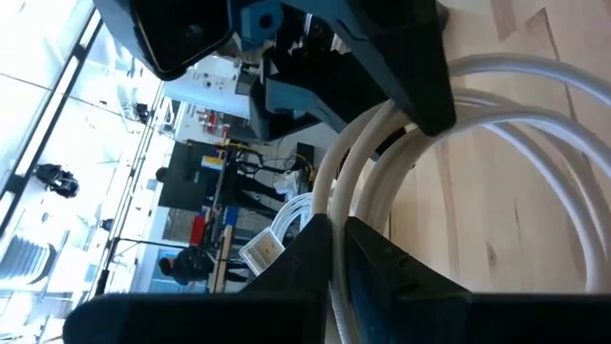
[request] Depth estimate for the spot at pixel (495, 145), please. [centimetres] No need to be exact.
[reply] approximately 28 centimetres
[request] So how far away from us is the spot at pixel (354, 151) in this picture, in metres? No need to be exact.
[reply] approximately 0.11 metres
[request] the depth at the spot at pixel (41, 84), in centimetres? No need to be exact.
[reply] approximately 334 centimetres
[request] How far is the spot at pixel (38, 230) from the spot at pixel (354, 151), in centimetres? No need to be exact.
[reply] approximately 453 centimetres
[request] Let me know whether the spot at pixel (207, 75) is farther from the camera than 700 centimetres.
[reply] no
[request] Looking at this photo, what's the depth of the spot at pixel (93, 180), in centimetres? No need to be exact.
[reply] approximately 418 centimetres
